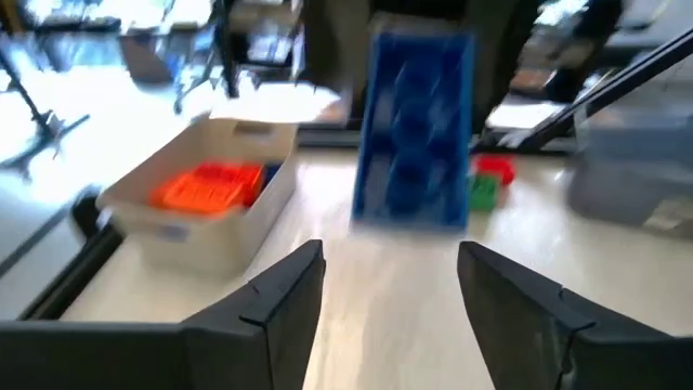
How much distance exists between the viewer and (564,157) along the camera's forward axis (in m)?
0.50

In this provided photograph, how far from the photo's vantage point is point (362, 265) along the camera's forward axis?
1.173 ft

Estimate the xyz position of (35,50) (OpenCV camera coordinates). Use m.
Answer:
(-2.651, -1.248, 2.927)

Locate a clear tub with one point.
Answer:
(206, 200)

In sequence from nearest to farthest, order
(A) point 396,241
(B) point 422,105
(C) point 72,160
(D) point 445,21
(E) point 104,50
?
1. (B) point 422,105
2. (D) point 445,21
3. (A) point 396,241
4. (C) point 72,160
5. (E) point 104,50

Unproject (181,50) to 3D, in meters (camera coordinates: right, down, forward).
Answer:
(-1.309, -1.151, 2.704)

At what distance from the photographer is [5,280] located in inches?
57.66

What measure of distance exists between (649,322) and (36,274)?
2.00 metres

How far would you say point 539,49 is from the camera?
17.2cm

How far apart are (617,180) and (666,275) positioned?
102 mm

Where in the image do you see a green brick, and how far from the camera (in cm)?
[484, 181], 42.3 cm

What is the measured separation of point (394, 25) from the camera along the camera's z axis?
16.4 cm

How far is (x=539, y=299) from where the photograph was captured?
0.07m

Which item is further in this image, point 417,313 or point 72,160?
point 72,160

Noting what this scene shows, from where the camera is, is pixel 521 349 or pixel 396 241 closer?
pixel 521 349

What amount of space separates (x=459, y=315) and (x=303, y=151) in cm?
33.1

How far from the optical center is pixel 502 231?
391mm

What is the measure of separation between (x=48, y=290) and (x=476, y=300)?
0.39 metres

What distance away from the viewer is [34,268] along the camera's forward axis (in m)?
1.52
